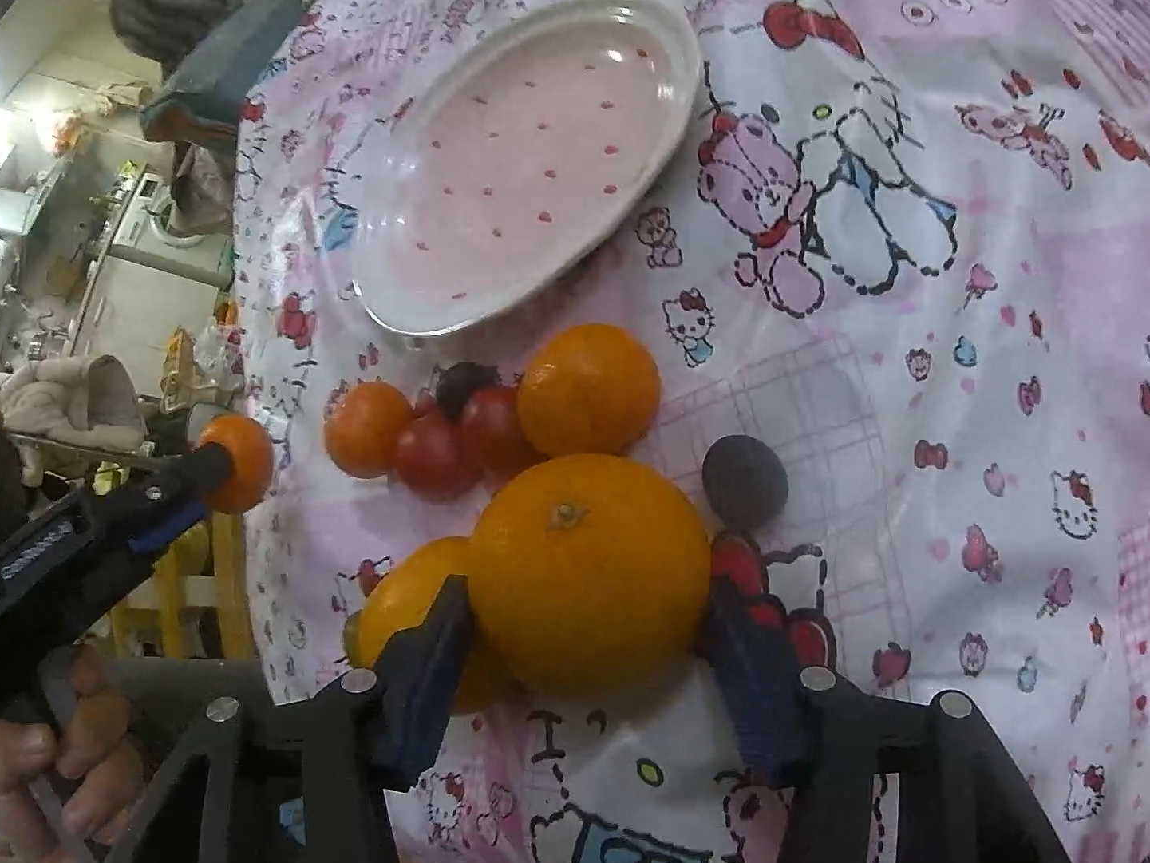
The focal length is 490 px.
Would a 1 centimetre slot accommodate the small dark fruit at 742,474 widthwise?
a: No
b: Yes
Answer:
a
Would you mind estimating how wide the orange at 587,568 is?
a: 12 centimetres
b: 6 centimetres
c: 26 centimetres
d: 3 centimetres
Answer:
b
checking depth order, the orange at 587,568 or the pink speckled plate nearer the camera?
a: the pink speckled plate
b: the orange
Answer:
b
Give the depth of the small dark fruit at 742,474 relative to the camera.
a: 12 centimetres
b: 4 centimetres
c: 2 centimetres
d: 7 centimetres
Answer:
a
Roughly how far is the pink speckled plate at 529,150 from the glossy pink-and-white cartoon-print sheet at 937,247 in the actual scene?
a: 36 centimetres
b: 18 centimetres
Answer:
b
